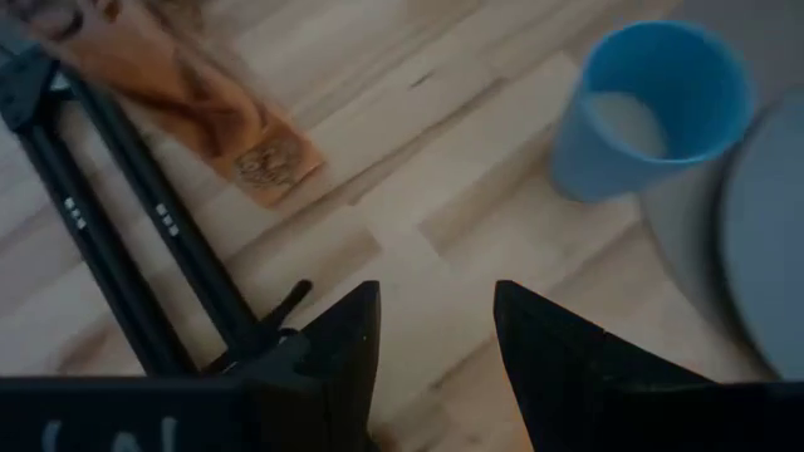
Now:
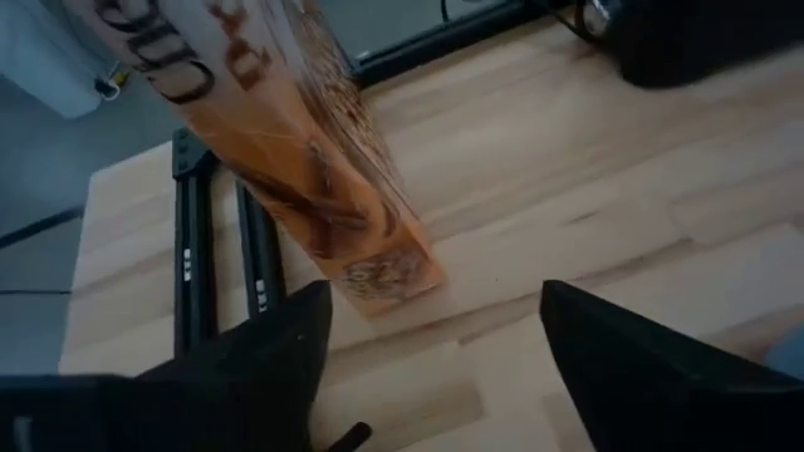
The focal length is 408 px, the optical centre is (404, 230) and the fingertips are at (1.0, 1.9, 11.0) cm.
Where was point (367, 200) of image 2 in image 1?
[236, 96]
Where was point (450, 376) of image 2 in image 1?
[349, 229]
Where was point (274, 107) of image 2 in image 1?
[137, 29]
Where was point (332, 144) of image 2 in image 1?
[193, 53]
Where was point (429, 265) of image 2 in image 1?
[306, 146]
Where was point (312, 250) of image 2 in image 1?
[203, 151]
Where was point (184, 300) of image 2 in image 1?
[88, 246]
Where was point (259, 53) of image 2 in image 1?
out of view
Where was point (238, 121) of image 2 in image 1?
[111, 46]
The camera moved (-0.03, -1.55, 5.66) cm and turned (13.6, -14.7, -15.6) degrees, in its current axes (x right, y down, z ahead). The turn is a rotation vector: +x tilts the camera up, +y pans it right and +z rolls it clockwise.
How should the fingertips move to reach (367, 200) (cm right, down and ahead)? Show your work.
Match in image 1: (236, 96)
Lens distortion: small, but the shift is too small to rely on once the turn is undone
Estimated depth ≈ 15.5 cm
Right of the camera = (x − centre x) × depth / focal length = (367 − 404) × 15.5 / 408 = -1.4 cm
Down from the camera = (y − centre y) × depth / focal length = (200 − 230) × 15.5 / 408 = -1.1 cm
Offset = (right, down, depth) − fingertips = (-1.4, -1.1, 15.5) − (1.0, 1.9, 11.0) = (-2.4, -3.0, 4.5) cm
Between the fingers? no
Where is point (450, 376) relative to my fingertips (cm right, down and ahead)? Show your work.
Match in image 1: (349, 229)
Lens distortion: small
Without the rotation = (349, 229) rotated by (-13.6, 14.7, 15.6) degrees = (442, 326)
Disparity in y = 326 − 376 = -50 px
Pixels from centre = 326 − 230 = 96 px
Depth = (focal length × move down − pixels from centre × move ahead) / disparity = (408 × (-1.55) − 96 × 5.66) / (-50) = (-632.4 − 543.36) / (-50) = -1175.76 / (-50) = 23.5 cm
Right of the camera = (x − centre x) × depth / focal length = (450 − 404) × 23.5 / 408 = 2.6 cm
Down from the camera = (y − centre y) × depth / focal length = (376 − 230) × 23.5 / 408 = 8.4 cm
Offset = (right, down, depth) − fingertips = (2.6, 8.4, 23.5) − (1.0, 1.9, 11.0) = (1.6, 6.5, 12.5) cm
Between the fingers? no
